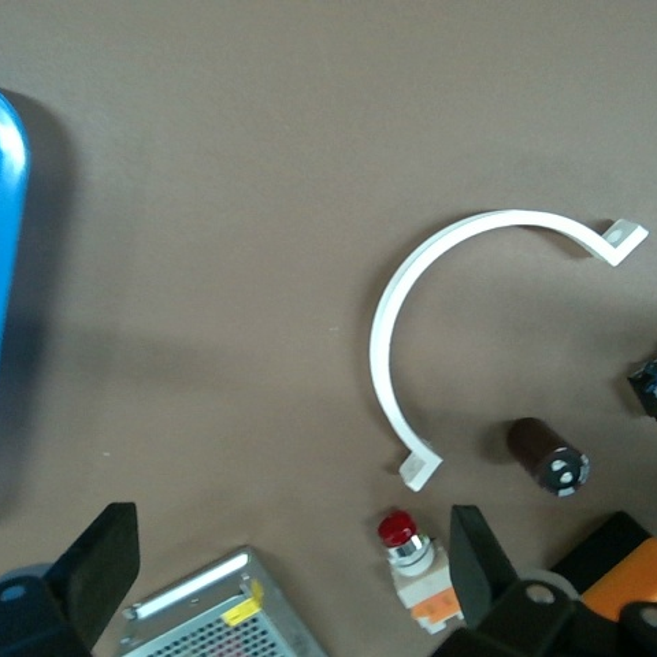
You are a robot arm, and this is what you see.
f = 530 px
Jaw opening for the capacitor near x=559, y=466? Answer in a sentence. I'd put it at 2.8 centimeters.
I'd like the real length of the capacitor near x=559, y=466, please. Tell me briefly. 5.3 centimeters, roughly.
